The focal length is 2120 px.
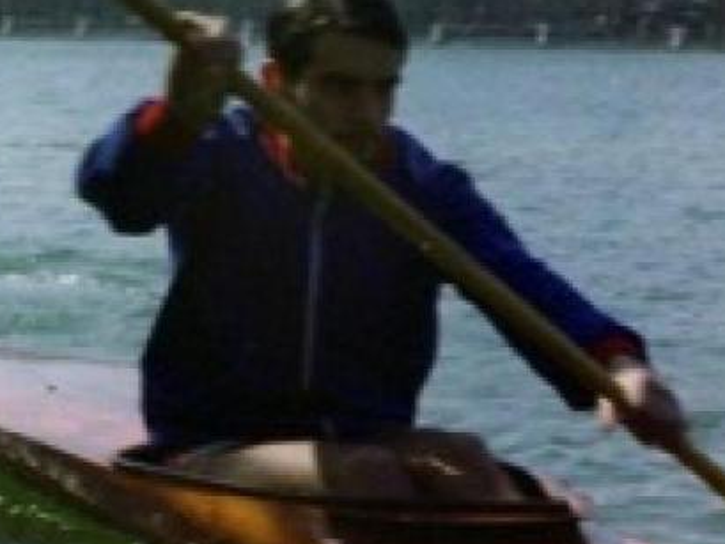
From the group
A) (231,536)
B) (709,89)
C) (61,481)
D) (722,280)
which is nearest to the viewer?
(231,536)

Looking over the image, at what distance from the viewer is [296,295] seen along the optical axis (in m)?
5.67

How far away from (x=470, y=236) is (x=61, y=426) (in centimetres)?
213

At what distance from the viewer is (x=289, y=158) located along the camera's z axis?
5659mm

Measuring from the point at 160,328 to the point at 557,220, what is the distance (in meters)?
16.8

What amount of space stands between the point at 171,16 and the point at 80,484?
2.32 m

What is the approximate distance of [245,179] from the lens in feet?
18.4

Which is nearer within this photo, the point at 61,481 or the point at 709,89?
the point at 61,481

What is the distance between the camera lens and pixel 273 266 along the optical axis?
5.66m

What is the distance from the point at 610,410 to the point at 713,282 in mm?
11515

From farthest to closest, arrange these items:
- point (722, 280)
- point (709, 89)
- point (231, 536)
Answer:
point (709, 89) → point (722, 280) → point (231, 536)

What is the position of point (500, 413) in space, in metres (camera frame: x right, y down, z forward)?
(0.68, 0.70, 10.55)

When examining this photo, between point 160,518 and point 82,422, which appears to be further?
point 82,422

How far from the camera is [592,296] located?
629 inches

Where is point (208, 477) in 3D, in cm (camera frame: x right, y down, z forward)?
(-42, 57, 584)

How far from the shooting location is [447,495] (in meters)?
5.49

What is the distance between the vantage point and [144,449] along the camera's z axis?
6.15m

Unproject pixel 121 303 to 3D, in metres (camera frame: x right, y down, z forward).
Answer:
(-1.58, 0.21, 13.88)

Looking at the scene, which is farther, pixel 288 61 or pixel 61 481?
pixel 61 481

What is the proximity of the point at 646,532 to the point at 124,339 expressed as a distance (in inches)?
197

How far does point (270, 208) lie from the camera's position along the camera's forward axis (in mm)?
5625

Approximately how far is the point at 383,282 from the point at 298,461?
0.55m

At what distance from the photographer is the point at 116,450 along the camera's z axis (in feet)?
22.2
